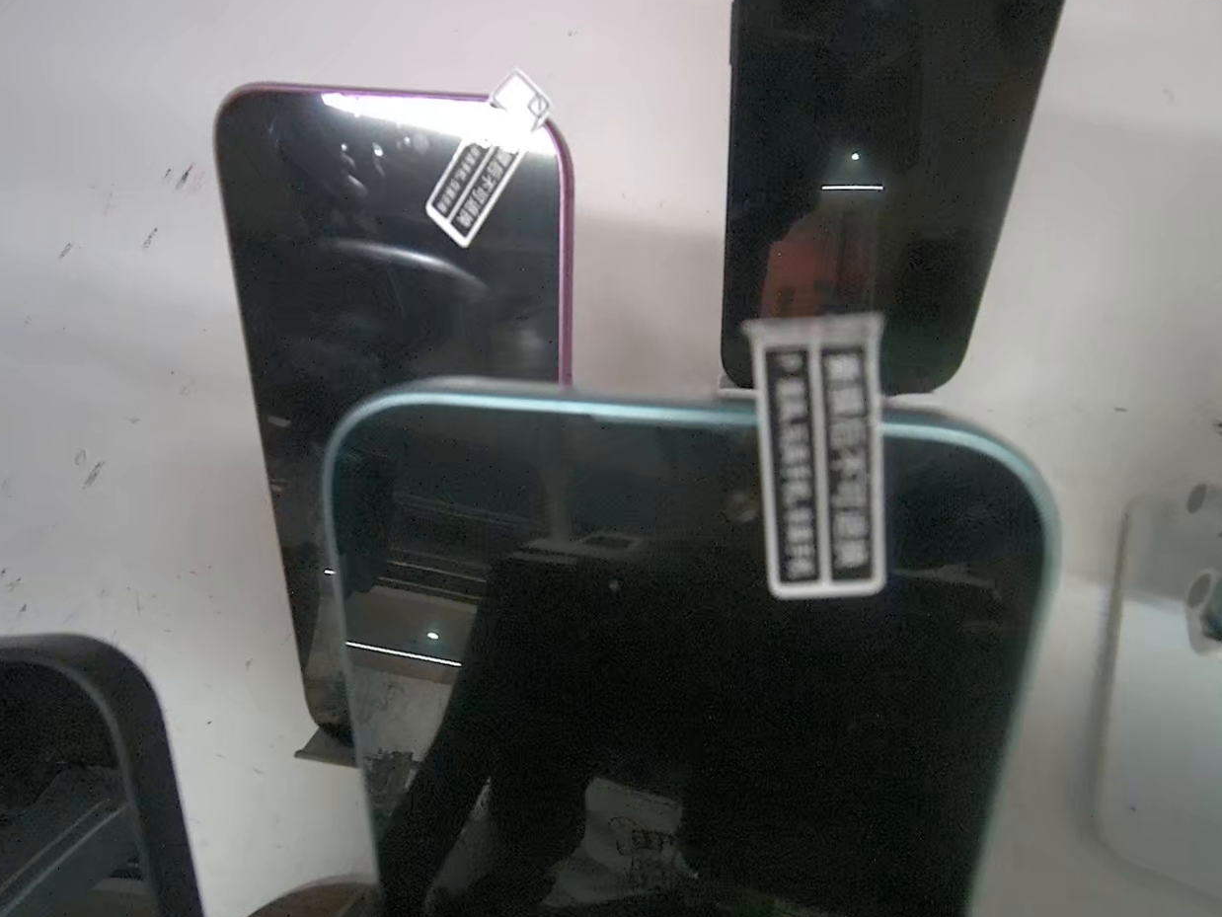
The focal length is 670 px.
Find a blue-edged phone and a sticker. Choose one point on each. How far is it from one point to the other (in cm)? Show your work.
Blue-edged phone: pixel (633, 491), depth: about 6.5 cm
Sticker: pixel (821, 461), depth: about 6.0 cm
Offset across the image: about 1.7 cm
Depth offset = 6.5 - 6.0 = 0.5 cm
Distance = sqrt(offset across the image^2 + depth offset^2) = sqrt(1.7^2 + 0.5^2) = 1.8 cm
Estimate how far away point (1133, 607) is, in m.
0.211
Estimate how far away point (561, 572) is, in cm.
6.9
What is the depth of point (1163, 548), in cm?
21.7
